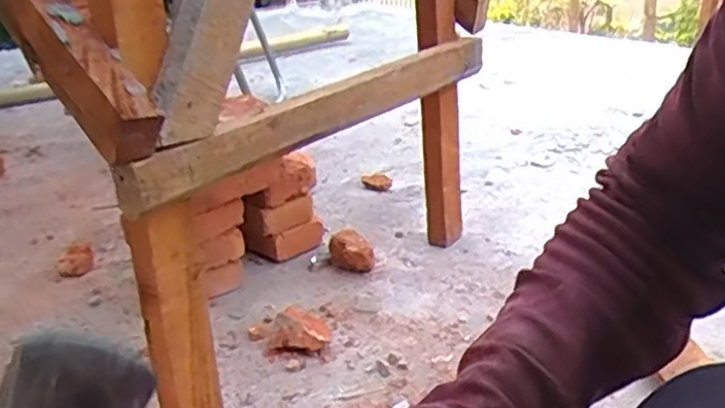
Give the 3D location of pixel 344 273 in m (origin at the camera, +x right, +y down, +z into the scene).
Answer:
(-0.029, 0.110, 1.091)

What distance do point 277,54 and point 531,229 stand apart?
1.524 meters

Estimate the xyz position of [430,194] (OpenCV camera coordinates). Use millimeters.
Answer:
(113, -16, 1136)

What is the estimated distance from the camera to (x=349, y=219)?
1303 millimetres

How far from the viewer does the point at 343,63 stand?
2.714 meters

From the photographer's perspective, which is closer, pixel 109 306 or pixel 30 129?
pixel 109 306

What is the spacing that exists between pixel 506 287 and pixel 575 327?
662 millimetres

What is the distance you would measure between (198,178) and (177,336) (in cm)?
16.7

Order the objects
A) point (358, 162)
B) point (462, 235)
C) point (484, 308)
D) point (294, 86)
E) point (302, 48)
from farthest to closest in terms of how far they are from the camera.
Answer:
point (302, 48) → point (294, 86) → point (358, 162) → point (462, 235) → point (484, 308)

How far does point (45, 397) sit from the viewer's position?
150 millimetres

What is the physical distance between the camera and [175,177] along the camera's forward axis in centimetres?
61.6

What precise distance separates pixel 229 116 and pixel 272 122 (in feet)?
0.194

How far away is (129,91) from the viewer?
0.563 metres

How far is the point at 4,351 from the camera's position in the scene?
0.923m

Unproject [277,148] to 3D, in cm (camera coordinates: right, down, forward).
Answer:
(-9.0, -5.8, 72.6)

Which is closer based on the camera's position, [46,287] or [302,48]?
[46,287]

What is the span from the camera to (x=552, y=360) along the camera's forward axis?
0.347m

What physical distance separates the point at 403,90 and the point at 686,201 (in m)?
0.594

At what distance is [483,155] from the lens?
5.051 feet

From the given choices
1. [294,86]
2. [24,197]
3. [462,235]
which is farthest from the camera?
[294,86]

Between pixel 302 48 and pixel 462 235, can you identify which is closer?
pixel 462 235

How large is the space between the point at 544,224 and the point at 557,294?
2.794 feet

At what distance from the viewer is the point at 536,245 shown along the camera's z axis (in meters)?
1.130
